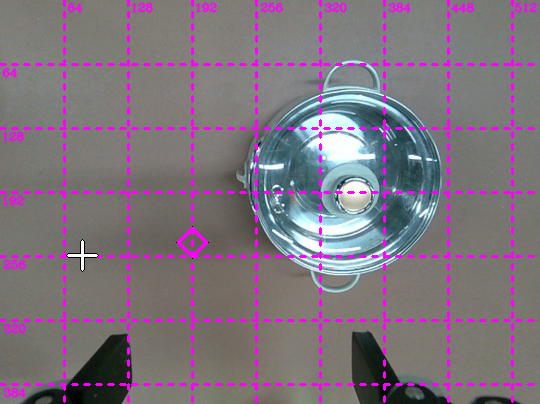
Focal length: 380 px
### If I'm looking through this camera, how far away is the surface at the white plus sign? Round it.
Approx. 25 inches

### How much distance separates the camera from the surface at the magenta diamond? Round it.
Approx. 25 inches

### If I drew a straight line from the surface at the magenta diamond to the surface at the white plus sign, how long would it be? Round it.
Approx. 8 inches

